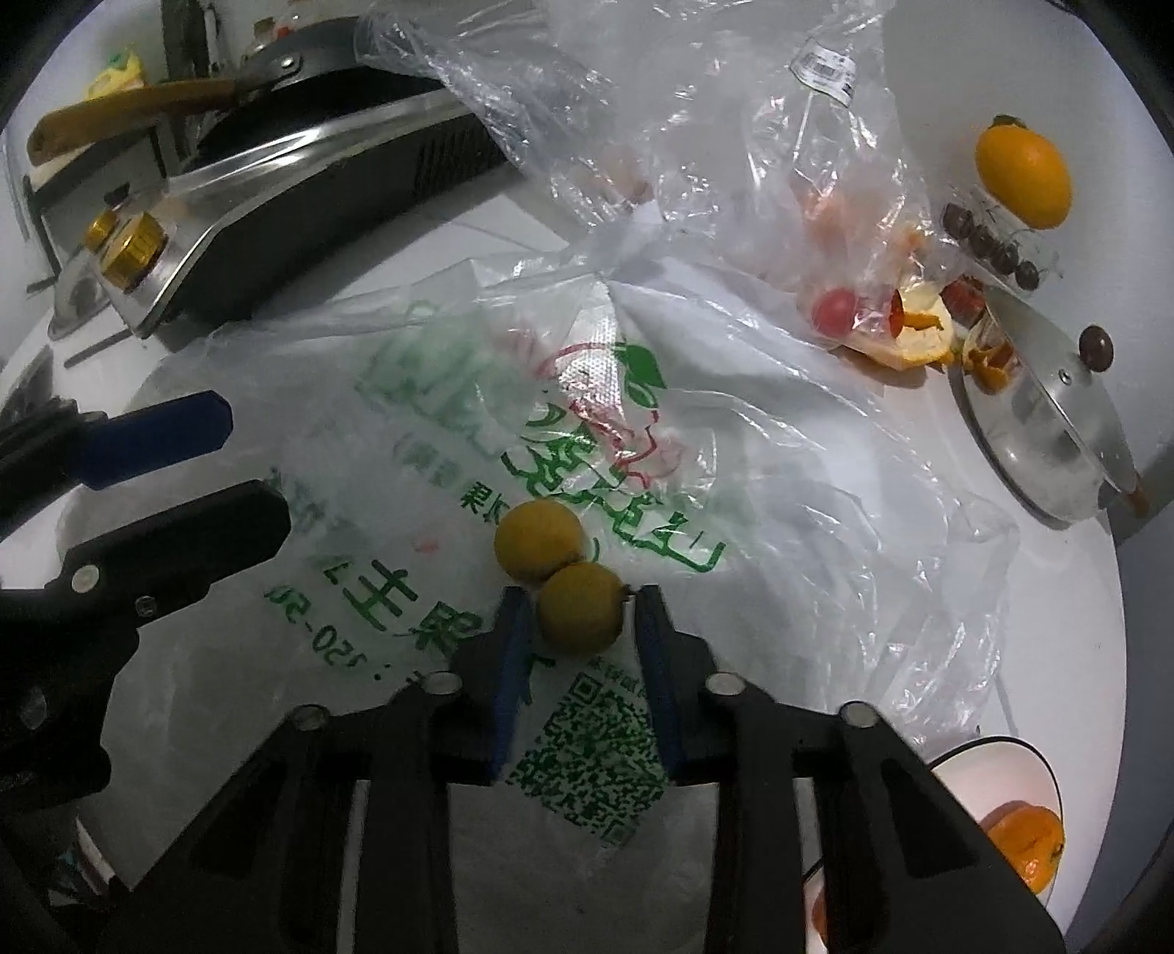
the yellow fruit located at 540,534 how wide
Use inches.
1.0 inches
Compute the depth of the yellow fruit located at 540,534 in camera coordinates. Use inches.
5.0 inches
